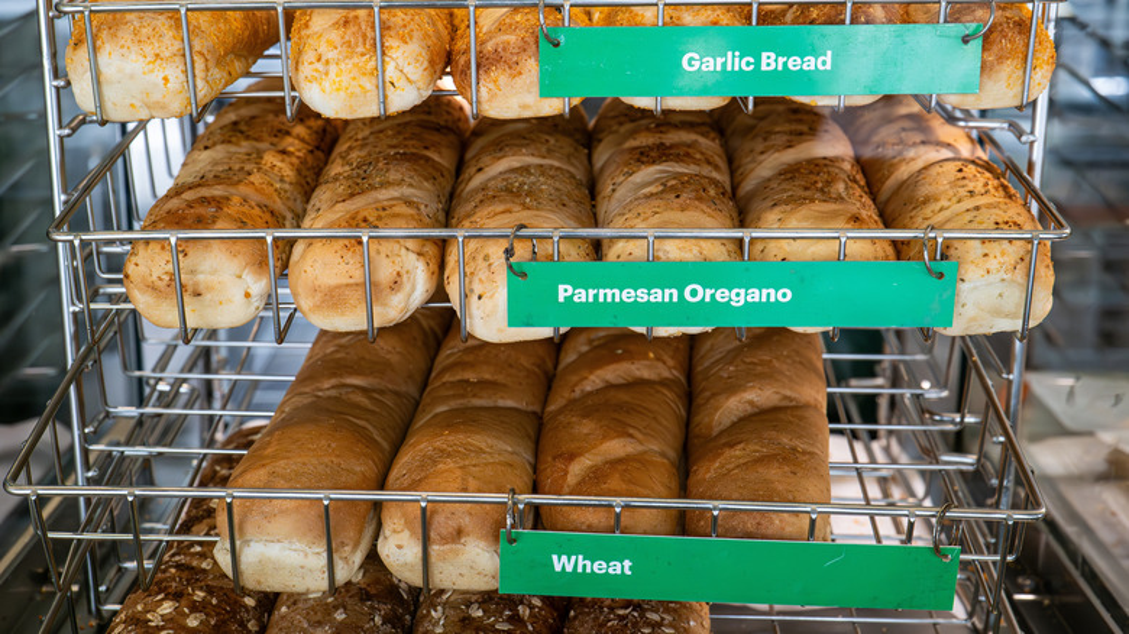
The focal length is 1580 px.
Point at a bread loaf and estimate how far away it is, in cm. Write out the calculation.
Location: (329, 456)
Endpoints: (254, 586), (427, 309)
Span in pixels = sqrt((427 - 254)^2 + (586 - 309)^2) = 327 px
Physical span: about 16.6 cm
Distance from the camera = focal length * physical span / span in pixels = 1580 * 16.6 / 327 = 80.2 cm
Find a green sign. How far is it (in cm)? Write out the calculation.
Location: (730, 571)
Endpoints: (504, 562), (956, 579)
Span in pixels = sqrt((956 - 504)^2 + (579 - 562)^2) = 452 px
Physical span: about 21.0 cm
Distance from the camera = focal length * physical span / span in pixels = 1580 * 21.0 / 452 = 73.4 cm
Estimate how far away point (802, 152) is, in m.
0.844
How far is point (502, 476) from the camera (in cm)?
77.9
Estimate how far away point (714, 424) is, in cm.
82.3
